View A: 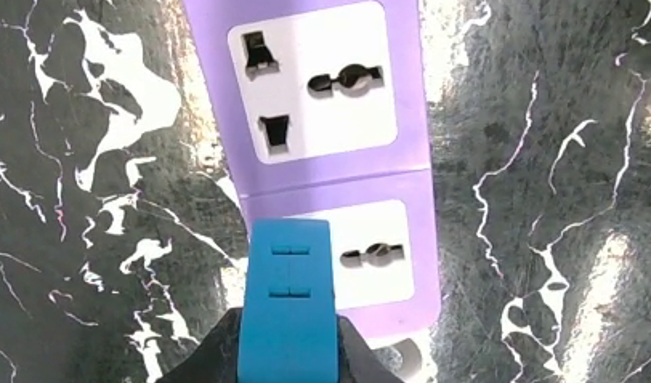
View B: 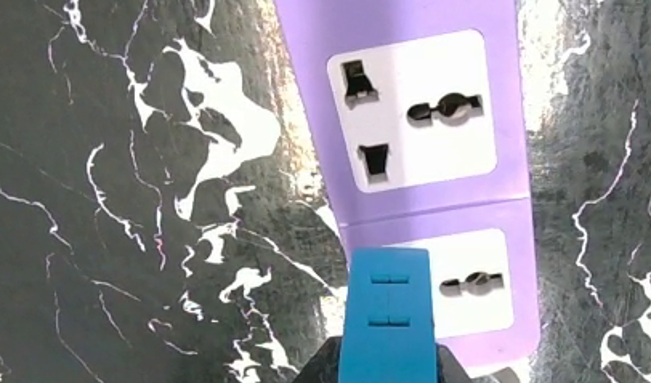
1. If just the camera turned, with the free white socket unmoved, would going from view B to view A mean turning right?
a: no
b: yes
b
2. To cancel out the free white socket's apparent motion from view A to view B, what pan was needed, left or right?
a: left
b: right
b
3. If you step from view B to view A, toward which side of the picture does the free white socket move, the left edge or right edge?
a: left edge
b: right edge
a
